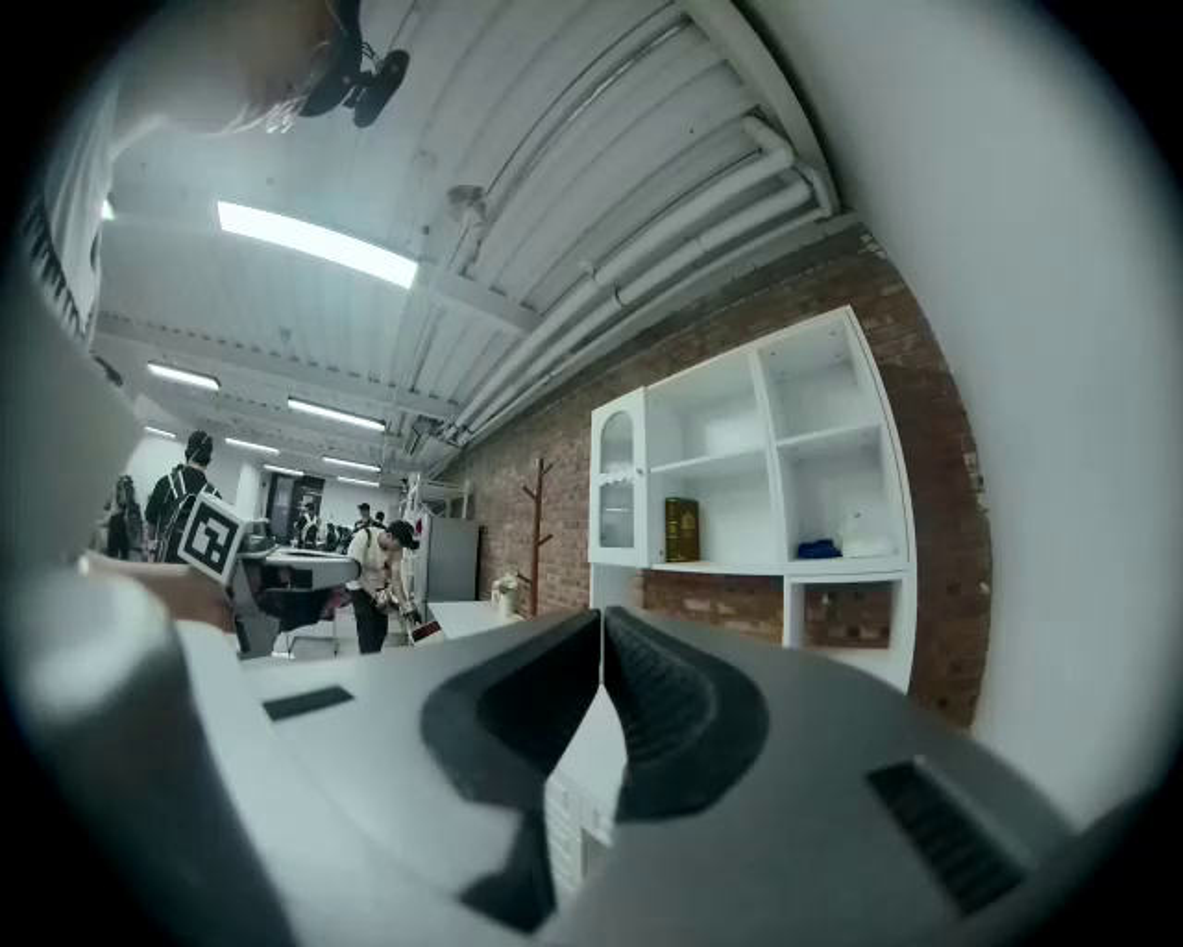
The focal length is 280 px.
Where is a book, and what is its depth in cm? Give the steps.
Pixel: (682, 531)
Opposite edges: (682, 498), (682, 563)
Span in the image = 563 − 498 = 65 px
Actual span ≈ 22.8 cm
Depth = focal length × actual span ÷ span in the image = 280 × 22.8 ÷ 65 = 98.2 cm
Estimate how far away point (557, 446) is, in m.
2.011
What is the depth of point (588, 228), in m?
1.230
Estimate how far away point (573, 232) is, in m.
1.256
